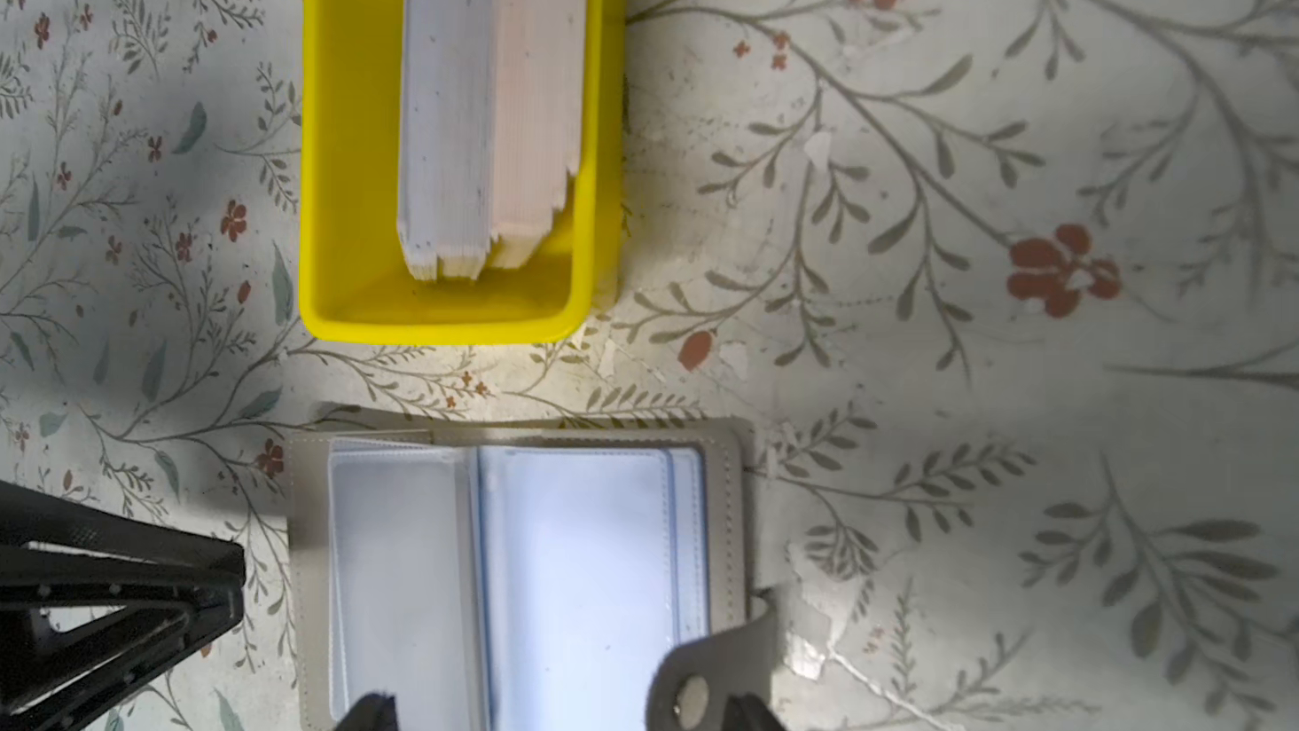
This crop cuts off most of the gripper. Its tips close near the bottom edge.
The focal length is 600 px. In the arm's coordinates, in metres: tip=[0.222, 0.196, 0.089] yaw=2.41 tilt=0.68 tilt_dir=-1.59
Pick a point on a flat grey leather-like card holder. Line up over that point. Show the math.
Flat grey leather-like card holder: at (570, 587)
Going straight down, the gripper lands at: (684, 597)
Offset right in the picture ≈ -0.035 m
Offset up in the picture ≈ -0.002 m
Picture right, in the arm's axes = (cos(yaw), sin(yaw)) = (cos(2.41), sin(2.41)) = (-0.744, 0.668)
Picture up, in the arm's axes = (-sin(yaw), cos(yaw)) = (-0.668, -0.744)
Move = offset right × picture right + offset up × picture up = -0.035 × (-0.744, 0.668) + (-0.002) × (-0.668, -0.744) = (0.027, -0.022) m
New position = tip + move = (0.222, 0.196) + (0.027, -0.022) = (0.249, 0.174) m
Distance to move = √(0.027² + (-0.022)²) = 0.035 m
Lined up to begin with (within 0.02 m)? 0.035 ≥ 0.02, so no
